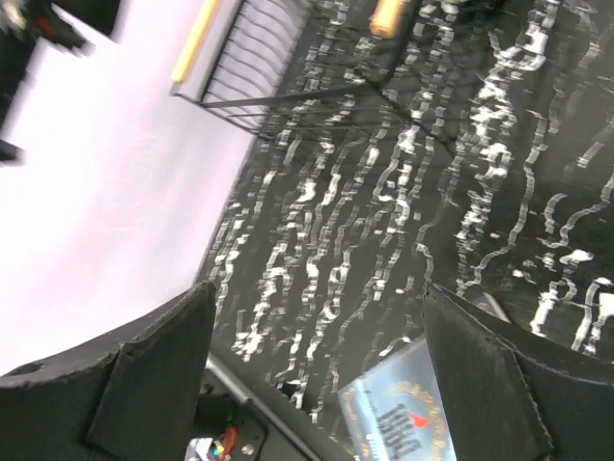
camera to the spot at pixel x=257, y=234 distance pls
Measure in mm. 732 millimetres
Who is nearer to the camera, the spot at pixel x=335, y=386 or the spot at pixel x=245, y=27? the spot at pixel x=335, y=386
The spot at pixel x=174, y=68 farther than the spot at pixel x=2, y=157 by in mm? 417 millimetres
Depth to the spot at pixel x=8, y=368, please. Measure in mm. 714 millimetres
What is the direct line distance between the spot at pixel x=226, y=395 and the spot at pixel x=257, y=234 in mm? 272 millimetres
